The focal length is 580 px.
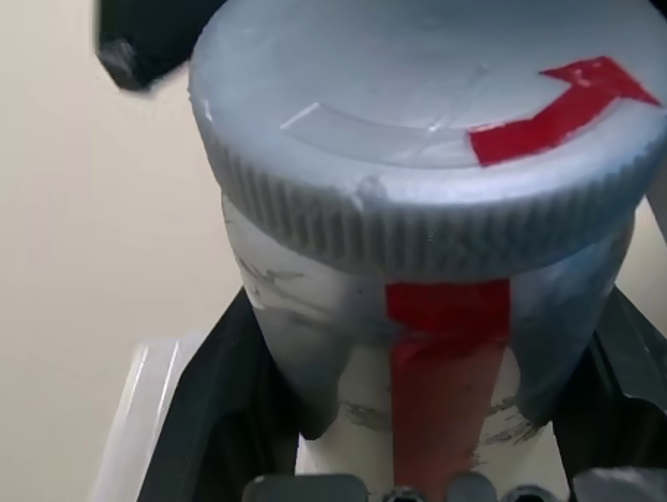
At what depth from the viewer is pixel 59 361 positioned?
0.974ft

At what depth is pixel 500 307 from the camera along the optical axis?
0.230 ft

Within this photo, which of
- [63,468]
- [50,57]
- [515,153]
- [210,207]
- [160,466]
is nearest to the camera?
[515,153]

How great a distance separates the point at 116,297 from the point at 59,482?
10.0 centimetres

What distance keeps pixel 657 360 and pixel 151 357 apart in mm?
250

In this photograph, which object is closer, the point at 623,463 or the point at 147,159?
the point at 623,463

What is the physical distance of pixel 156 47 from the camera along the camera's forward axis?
9.4 cm

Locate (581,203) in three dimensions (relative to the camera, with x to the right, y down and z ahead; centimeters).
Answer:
(2.6, -0.5, 5.9)

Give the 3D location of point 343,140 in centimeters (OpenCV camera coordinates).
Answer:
(0.1, -1.2, 6.3)

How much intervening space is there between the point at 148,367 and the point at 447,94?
25.6cm

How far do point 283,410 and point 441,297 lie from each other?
4.9cm

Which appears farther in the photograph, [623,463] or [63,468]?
[63,468]

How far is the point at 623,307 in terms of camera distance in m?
0.10

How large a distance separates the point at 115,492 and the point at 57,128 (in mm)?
295

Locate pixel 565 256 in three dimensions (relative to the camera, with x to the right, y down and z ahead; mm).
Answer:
(27, 1, 66)

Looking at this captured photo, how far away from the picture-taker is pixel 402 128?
0.06 m

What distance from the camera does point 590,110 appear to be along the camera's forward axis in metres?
0.06

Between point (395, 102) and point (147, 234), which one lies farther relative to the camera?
point (147, 234)

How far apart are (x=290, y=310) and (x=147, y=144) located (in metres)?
0.37

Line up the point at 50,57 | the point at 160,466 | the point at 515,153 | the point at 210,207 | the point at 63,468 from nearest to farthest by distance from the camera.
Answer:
the point at 515,153
the point at 160,466
the point at 63,468
the point at 210,207
the point at 50,57

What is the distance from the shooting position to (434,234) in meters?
0.06

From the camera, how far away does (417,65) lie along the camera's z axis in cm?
6.9

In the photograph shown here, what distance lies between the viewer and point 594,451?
0.09 meters
